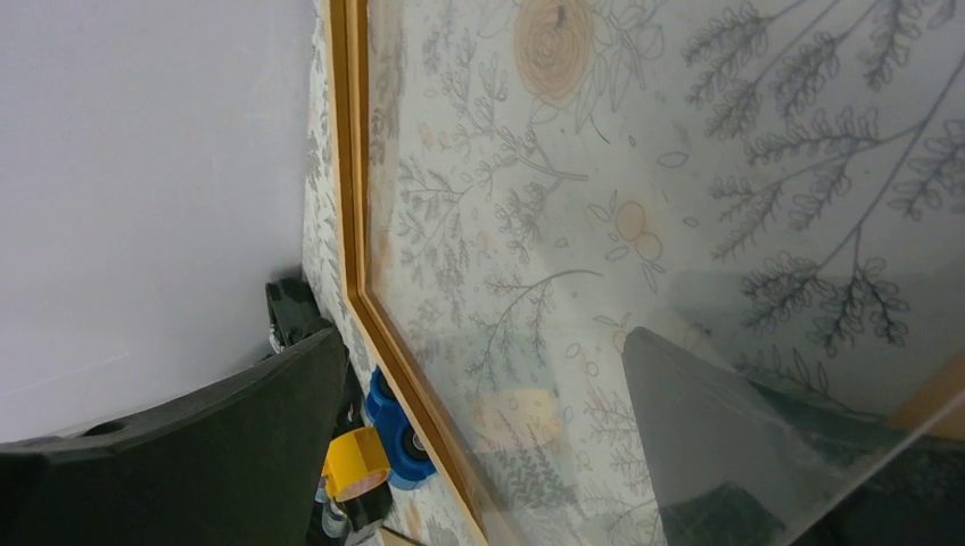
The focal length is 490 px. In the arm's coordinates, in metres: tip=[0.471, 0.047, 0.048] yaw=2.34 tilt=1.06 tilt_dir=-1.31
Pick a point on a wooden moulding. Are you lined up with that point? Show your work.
Wooden moulding: pixel (346, 23)
Where the gripper would land if lowered straight down: (599, 299)
Offset right in the image: about -0.205 m
Offset up in the image: about 0.096 m
Image right, in the arm's axes = (cos(yaw), sin(yaw)) = (cos(2.34), sin(2.34)) = (-0.696, 0.718)
Image up, in the arm's axes = (-sin(yaw), cos(yaw)) = (-0.718, -0.696)
Move = offset right * image right + offset up * image up = -0.205 * (-0.696, 0.718) + 0.096 * (-0.718, -0.696) = (0.074, -0.214) m
Target = tip + move = (0.471, 0.047) + (0.074, -0.214) = (0.545, -0.167) m
Length of the move = sqrt(0.074^2 + (-0.214)^2) = 0.226 m
Lined up (within 0.02 m)? 0.226 >= 0.02, so no
